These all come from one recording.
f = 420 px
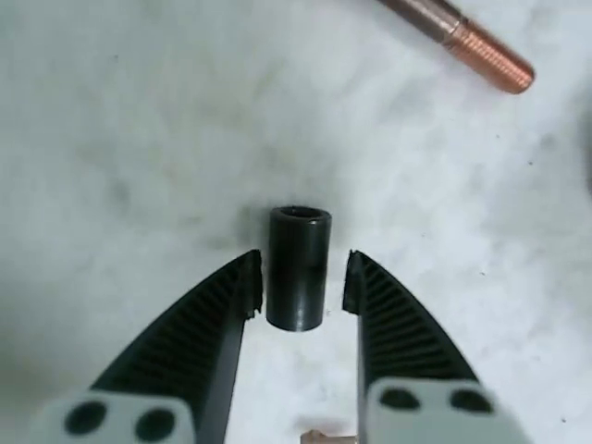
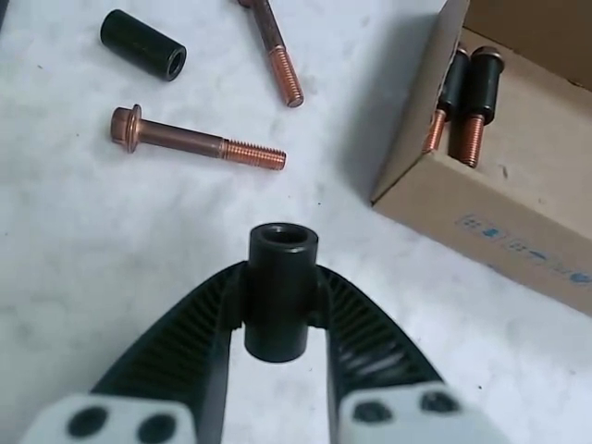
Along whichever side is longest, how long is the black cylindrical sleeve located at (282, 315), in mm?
42 millimetres

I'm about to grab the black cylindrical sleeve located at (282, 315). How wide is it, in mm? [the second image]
19 millimetres

